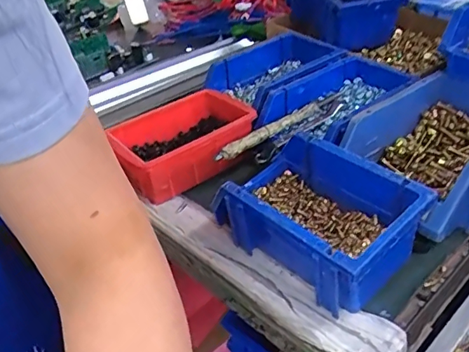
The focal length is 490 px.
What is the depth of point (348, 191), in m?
0.379
